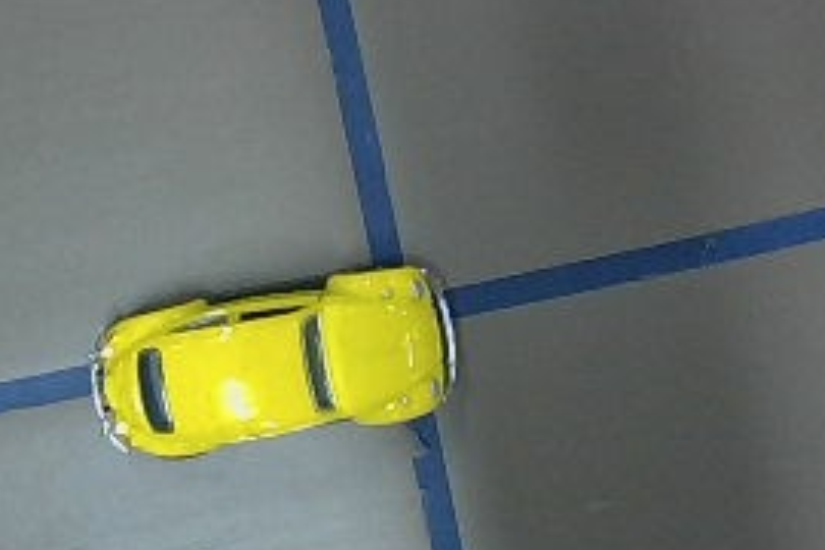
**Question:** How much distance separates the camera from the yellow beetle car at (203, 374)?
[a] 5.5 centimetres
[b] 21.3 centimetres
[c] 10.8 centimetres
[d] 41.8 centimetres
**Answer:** d

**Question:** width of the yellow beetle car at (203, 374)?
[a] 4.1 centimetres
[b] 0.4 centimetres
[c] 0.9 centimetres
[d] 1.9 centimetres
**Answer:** a

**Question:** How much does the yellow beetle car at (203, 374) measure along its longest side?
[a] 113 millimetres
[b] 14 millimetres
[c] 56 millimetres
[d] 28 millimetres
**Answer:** a

